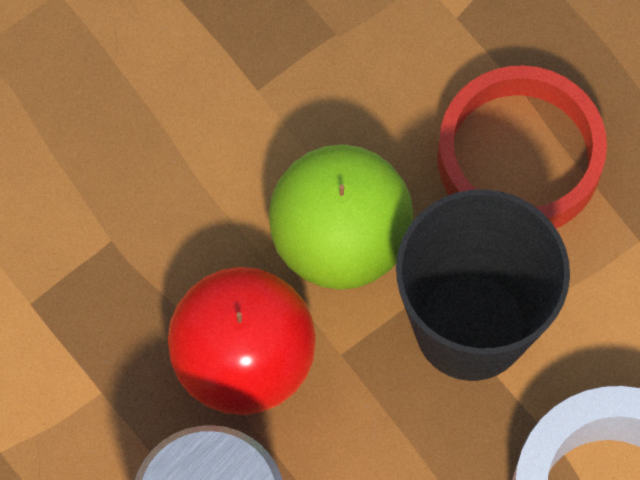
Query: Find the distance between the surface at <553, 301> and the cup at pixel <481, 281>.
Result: 8.7 centimetres
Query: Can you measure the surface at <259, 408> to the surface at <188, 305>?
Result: 6.5 centimetres
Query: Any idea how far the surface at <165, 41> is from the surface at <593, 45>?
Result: 24.2 centimetres
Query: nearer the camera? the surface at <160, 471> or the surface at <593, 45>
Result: the surface at <160, 471>
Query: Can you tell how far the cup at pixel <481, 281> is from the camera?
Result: 124.8 centimetres
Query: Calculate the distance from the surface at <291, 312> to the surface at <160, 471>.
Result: 12.3 centimetres
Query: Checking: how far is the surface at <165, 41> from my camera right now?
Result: 130.0 centimetres
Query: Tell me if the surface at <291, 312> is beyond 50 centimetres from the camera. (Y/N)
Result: Y
